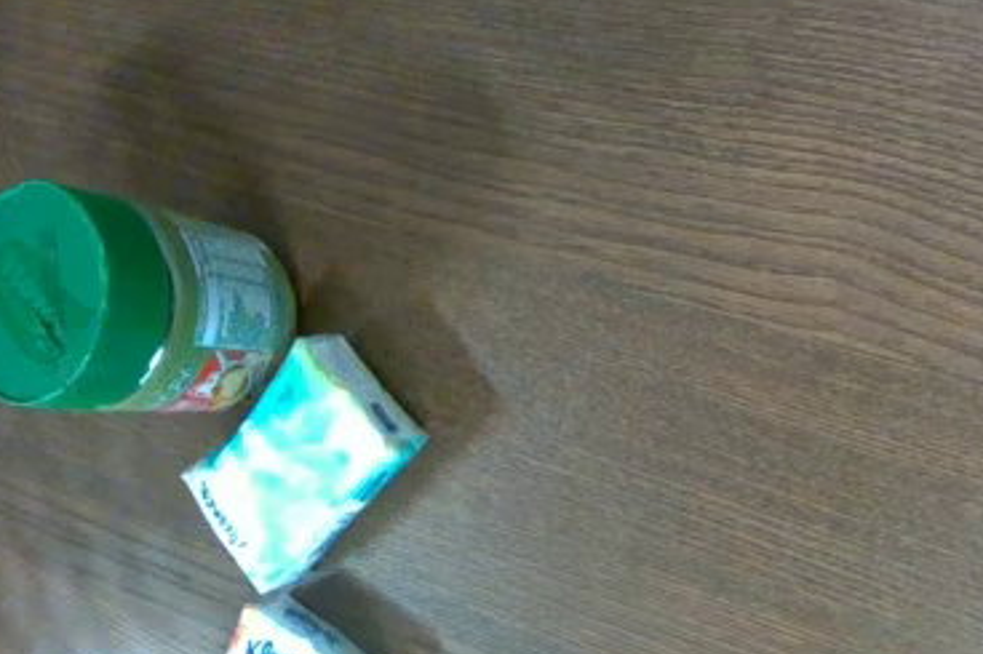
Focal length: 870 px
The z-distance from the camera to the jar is 0.242 metres.
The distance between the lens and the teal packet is 0.274 metres.
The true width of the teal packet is 0.046 metres.
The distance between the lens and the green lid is 0.245 metres.
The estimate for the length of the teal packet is 0.074 metres.
